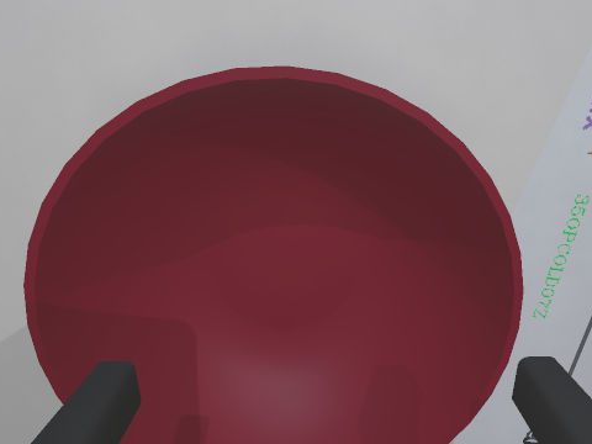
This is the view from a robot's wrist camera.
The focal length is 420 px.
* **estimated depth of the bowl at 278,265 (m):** 0.179
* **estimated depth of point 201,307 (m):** 0.184
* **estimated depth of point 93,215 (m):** 0.139
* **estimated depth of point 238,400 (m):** 0.181
